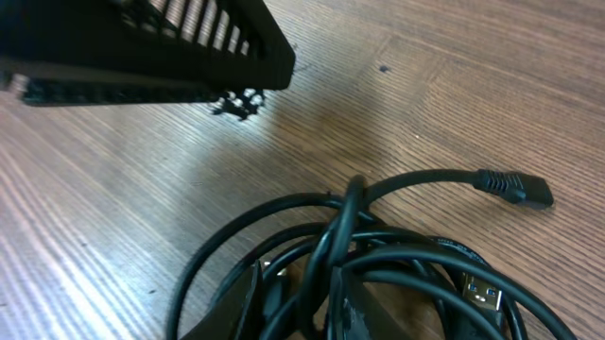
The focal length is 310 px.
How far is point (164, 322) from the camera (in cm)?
16.9
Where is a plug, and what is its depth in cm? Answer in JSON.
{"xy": [522, 188], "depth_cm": 14.0}
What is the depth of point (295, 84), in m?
0.196
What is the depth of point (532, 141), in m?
0.156
